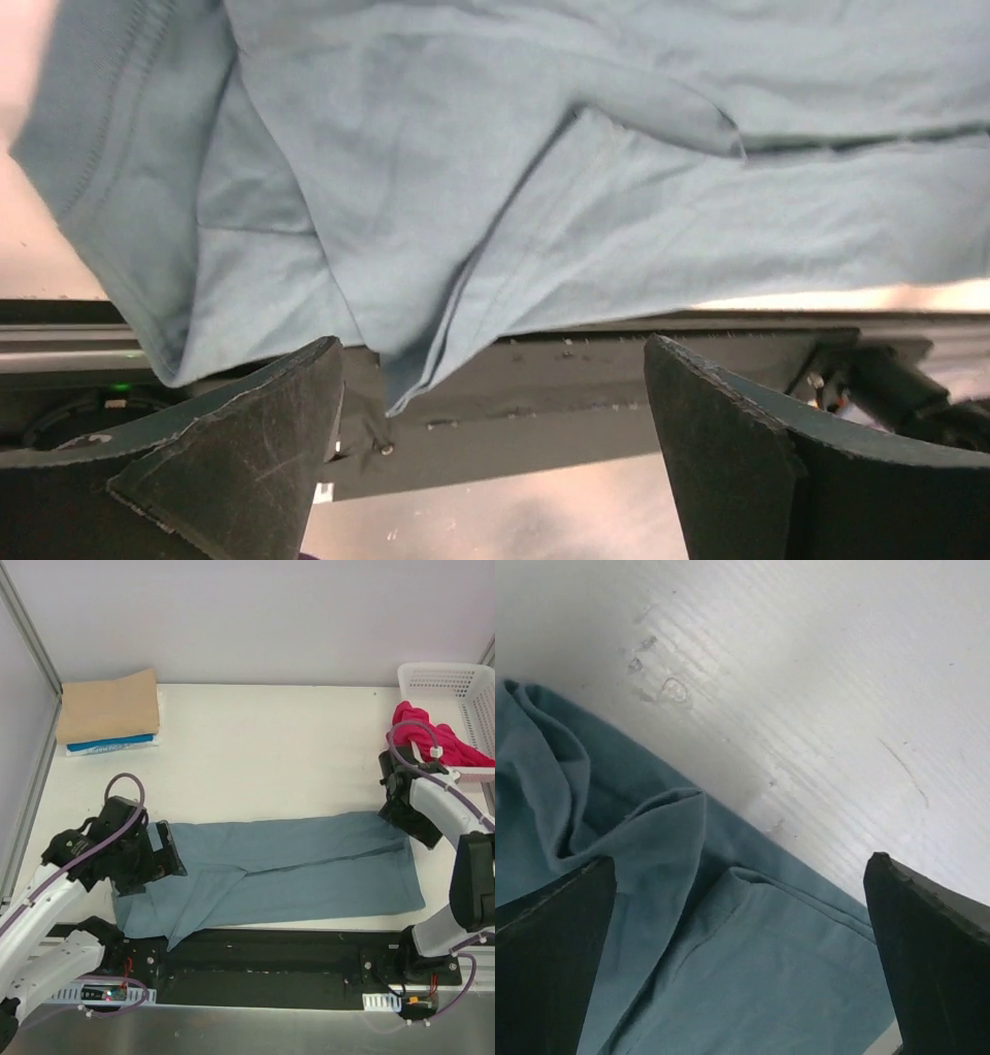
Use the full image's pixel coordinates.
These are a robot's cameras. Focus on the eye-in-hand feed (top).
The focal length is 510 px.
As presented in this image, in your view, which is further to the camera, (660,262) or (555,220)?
(660,262)

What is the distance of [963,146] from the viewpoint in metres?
0.344

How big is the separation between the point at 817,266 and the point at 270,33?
1.209 feet

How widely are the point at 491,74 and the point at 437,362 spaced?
143 mm

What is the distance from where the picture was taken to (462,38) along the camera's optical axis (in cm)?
19.5

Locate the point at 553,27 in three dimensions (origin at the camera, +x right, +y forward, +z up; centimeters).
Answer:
(2.3, 20.5, 10.5)

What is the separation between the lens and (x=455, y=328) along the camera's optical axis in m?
0.261

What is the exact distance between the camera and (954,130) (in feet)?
1.100

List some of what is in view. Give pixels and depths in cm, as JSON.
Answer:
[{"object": "cloth", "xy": [467, 176], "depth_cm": 23.0}]

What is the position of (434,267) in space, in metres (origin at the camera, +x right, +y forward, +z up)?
(-0.032, 0.252, 0.008)

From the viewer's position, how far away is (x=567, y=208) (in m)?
0.251

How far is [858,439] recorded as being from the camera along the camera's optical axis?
0.072 metres

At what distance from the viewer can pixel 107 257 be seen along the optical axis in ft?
0.641

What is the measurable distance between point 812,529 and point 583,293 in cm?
22.2

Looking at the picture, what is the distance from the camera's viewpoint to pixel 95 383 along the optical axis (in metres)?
0.226

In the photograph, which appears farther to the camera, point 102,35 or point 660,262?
point 660,262

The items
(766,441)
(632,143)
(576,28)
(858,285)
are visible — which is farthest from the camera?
(858,285)

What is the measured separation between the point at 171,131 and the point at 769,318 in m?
0.408
